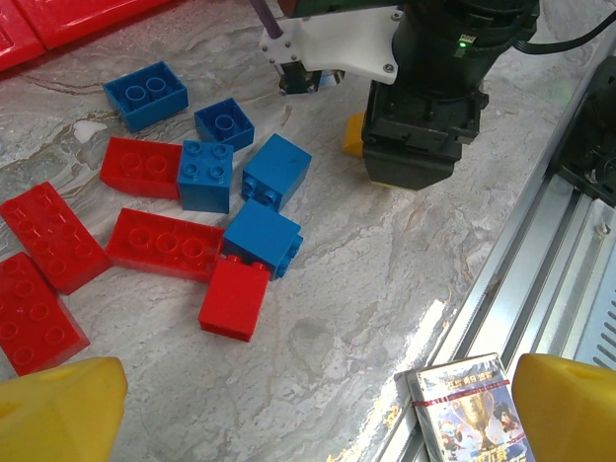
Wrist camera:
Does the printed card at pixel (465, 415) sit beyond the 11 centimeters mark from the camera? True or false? True.
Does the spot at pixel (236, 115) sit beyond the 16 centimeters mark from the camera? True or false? True.
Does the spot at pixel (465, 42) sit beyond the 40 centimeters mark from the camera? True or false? False.
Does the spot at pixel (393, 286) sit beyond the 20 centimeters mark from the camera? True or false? True.
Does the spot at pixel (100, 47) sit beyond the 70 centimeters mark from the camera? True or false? False.
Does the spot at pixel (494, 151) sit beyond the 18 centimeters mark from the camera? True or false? True.
